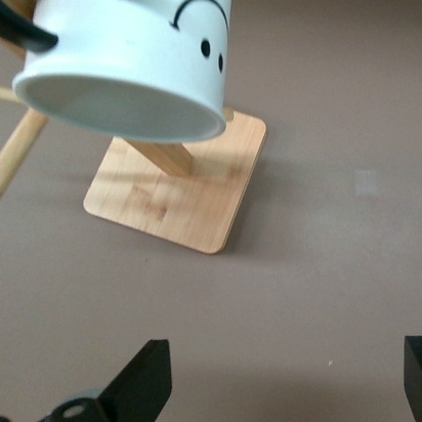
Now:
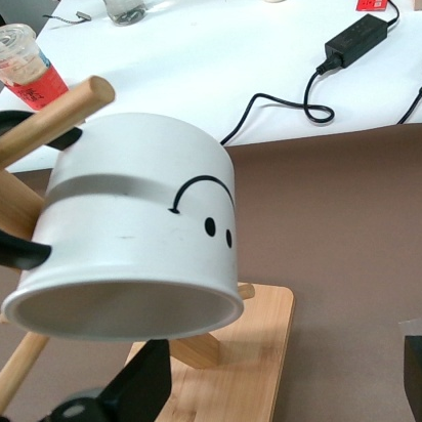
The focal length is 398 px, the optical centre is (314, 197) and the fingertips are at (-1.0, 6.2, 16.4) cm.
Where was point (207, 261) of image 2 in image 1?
[201, 80]
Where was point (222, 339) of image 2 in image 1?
[195, 155]
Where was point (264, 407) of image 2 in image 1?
[226, 216]
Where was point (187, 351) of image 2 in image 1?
[163, 158]
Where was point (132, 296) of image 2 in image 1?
[130, 98]
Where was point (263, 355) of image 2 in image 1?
[231, 175]
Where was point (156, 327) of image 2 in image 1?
[144, 128]
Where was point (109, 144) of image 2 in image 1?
out of view
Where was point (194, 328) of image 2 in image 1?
[177, 136]
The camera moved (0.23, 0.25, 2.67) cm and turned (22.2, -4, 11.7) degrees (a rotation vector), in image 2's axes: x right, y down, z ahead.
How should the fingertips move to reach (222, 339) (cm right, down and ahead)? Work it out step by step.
In image 1: (195, 155)
Lens distortion: small
With the camera's turn undone = (195, 155) rotated by (-22.2, 4, -11.7) degrees = (230, 334)
Shift in x = 230 - 222 = 8 px, too small to triangulate
Depth by eye ~ 40.1 cm
Right of the camera = (x - centre x) * depth / focal length = (222 - 314) * 40.1 / 398 = -9.3 cm
Down from the camera = (y - centre y) * depth / focal length = (339 - 197) * 40.1 / 398 = 14.3 cm
Offset = (right, down, depth) - fingertips = (-9.3, 14.3, 40.1) - (-1.0, 6.2, 16.4) = (-8.3, 8.1, 23.7) cm
Is that point where the fingertips would close? no
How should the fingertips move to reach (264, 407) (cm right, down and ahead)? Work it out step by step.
In image 1: (226, 216)
Lens distortion: small, but the shift is too small to rely on once the turn is undone
Depth by eye ~ 36.1 cm
Right of the camera ~ -4.6 cm
Down from the camera ~ 19.2 cm
Offset = (right, down, depth) - fingertips = (-4.6, 19.2, 36.1) - (-1.0, 6.2, 16.4) = (-3.6, 13.0, 19.7) cm
Is that point where the fingertips would close? no
